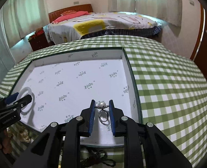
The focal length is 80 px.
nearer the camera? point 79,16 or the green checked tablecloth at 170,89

The green checked tablecloth at 170,89.

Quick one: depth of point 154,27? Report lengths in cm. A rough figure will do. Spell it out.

Eighty-six centimetres.

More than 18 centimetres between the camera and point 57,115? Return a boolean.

False

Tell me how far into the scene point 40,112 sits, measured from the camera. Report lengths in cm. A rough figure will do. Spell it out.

Thirteen centimetres.

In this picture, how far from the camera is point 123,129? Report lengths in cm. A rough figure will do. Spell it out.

Seven centimetres.

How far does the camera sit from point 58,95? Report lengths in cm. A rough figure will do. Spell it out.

Sixteen centimetres.

